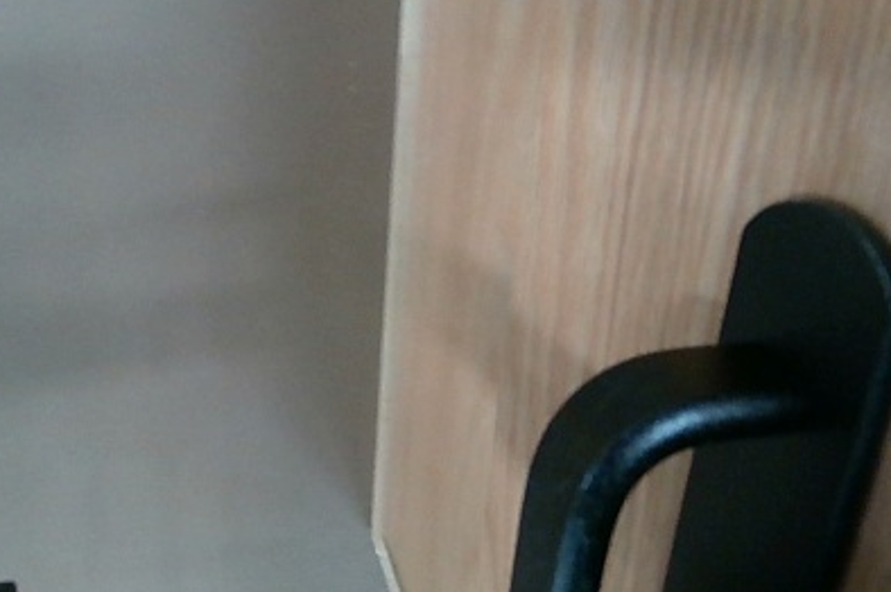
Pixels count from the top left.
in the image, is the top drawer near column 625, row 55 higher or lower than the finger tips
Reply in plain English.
The top drawer near column 625, row 55 is higher in the image.
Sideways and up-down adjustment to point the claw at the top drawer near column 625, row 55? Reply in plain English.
Move 7.3 cm to the right and 9.3 cm up.
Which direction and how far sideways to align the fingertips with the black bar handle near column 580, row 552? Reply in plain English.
Roughly 4.6 cm to the right.
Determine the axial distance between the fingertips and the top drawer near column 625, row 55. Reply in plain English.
3.5 cm.
